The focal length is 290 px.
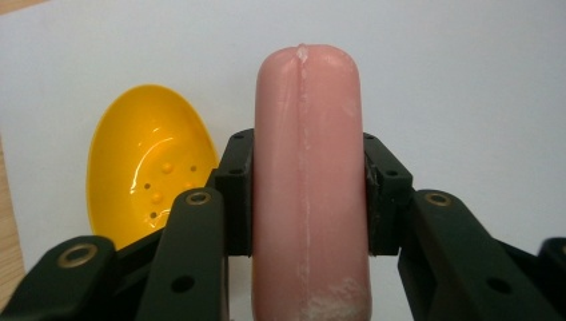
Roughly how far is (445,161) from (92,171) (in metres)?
0.25

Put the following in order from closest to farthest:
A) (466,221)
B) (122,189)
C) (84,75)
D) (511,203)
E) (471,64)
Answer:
1. (466,221)
2. (122,189)
3. (511,203)
4. (84,75)
5. (471,64)

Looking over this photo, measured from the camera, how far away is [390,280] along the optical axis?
19.4cm

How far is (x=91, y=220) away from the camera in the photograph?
0.493 feet

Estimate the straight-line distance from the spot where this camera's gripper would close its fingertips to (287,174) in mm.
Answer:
32

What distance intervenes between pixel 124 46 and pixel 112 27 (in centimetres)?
2.7

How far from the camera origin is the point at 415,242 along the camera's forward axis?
0.237 feet

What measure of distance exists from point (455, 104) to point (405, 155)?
0.243 ft

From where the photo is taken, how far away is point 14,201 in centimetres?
20.7

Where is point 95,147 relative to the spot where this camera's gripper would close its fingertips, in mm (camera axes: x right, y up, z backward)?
(-112, 3, -57)

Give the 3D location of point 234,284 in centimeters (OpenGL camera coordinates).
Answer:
(-3.2, -8.1, -19.0)

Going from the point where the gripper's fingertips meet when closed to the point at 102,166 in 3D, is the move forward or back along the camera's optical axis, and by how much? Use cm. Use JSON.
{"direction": "forward", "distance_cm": 6.0}

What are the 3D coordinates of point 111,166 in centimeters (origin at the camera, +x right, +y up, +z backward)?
(-10.4, -0.3, -17.4)

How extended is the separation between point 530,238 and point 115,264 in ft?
0.87

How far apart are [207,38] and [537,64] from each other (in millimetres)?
314

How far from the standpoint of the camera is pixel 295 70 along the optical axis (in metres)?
0.08

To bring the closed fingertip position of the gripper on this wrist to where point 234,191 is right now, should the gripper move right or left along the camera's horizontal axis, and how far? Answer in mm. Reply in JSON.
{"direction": "left", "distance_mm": 18}

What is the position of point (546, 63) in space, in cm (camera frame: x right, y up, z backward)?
(25.1, 9.3, -27.5)

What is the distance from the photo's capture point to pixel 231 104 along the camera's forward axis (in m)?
0.24

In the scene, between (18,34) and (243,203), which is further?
(18,34)

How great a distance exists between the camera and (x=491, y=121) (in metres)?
0.25

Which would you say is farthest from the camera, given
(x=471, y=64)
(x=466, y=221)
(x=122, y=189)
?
(x=471, y=64)

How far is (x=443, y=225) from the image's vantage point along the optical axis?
0.07 metres

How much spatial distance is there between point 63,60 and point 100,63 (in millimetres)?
33

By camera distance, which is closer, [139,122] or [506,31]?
[139,122]

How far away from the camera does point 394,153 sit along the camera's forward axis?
0.23 m

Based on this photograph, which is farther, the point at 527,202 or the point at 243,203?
the point at 527,202
